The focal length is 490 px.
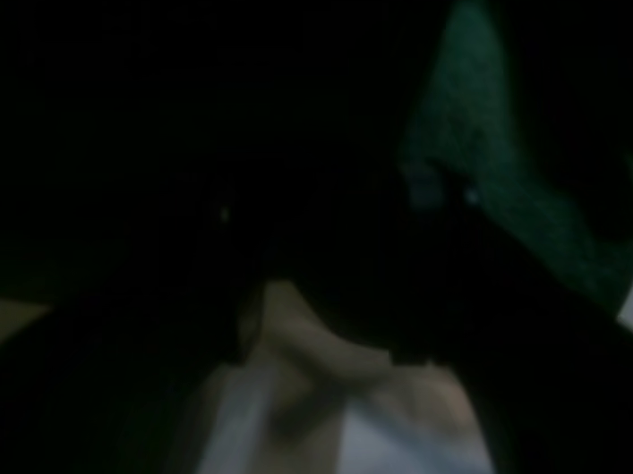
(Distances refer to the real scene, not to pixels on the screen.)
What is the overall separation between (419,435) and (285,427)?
4.4 centimetres

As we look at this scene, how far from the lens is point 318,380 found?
13.2cm

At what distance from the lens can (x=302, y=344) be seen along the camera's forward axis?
0.130 meters

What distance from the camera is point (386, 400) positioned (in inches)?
5.55

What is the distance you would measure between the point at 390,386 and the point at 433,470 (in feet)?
0.100

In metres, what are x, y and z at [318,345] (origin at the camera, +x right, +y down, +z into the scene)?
(0.001, 0.029, 0.132)

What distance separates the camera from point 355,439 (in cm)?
13.6

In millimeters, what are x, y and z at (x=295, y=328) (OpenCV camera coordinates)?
(-5, 24, 129)

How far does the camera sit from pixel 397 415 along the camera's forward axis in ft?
0.468

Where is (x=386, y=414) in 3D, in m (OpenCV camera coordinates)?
(0.020, 0.051, 0.141)

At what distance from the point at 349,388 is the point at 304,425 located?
1.6 cm

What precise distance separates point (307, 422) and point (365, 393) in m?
0.019

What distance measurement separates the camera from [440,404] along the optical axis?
14.9 cm

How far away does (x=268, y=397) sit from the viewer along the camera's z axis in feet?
0.411

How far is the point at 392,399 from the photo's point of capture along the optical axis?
0.465ft

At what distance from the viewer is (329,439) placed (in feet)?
0.435
